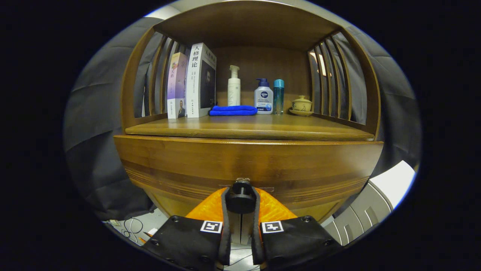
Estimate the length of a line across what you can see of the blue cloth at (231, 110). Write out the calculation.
True size ≈ 13.6 cm
Opposite edges: (209, 111), (257, 110)
Size in the image = sqrt((257 - 209)^2 + (111 - 110)^2) = 48 px
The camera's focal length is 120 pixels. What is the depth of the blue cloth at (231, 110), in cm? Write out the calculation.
Distance = focal length * true size / size in the image = 120 * 13.6 / 48 = 34.0 cm
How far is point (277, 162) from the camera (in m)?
0.158
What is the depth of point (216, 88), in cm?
46.2
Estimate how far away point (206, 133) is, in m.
0.170
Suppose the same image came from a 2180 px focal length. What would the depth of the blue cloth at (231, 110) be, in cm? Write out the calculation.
Distance = focal length * true size / size in the image = 2180 * 13.6 / 48 = 617.7 cm
